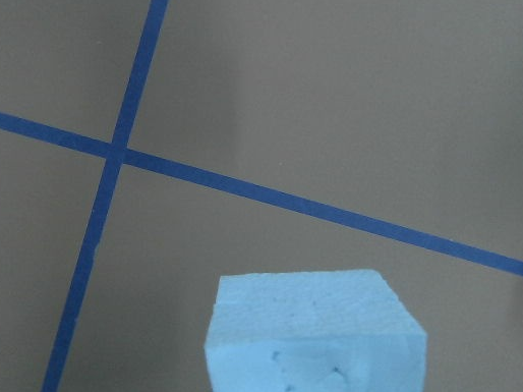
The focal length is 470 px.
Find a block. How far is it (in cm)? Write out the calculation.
Pixel: (320, 333)
Edge pixels: (208, 332), (424, 332)
Size in pixels = 424 - 208 = 216 px
Physical size ~ 4.5 cm
Depth = focal length * physical size / size in pixels = 470 * 4.5 / 216 = 9.8 cm
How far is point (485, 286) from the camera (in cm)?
32.8
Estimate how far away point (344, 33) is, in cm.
30.4
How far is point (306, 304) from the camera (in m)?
0.112
